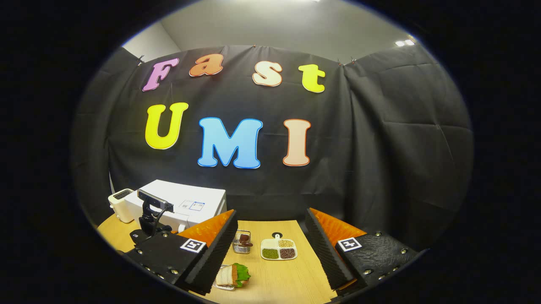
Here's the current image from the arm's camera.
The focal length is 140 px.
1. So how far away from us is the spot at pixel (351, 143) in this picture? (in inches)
The spot at pixel (351, 143) has a depth from the camera of 29.8 inches.
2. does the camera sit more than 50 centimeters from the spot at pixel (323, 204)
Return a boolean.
true
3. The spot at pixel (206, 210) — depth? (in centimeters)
The estimated depth of the spot at pixel (206, 210) from the camera is 39.0 centimeters.
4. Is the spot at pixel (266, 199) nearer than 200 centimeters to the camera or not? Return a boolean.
true
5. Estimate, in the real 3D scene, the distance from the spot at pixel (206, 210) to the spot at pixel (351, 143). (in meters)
The 3D distance between the spot at pixel (206, 210) and the spot at pixel (351, 143) comes to 0.873 meters.
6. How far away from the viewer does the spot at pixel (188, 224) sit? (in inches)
The distance from the camera to the spot at pixel (188, 224) is 12.3 inches.
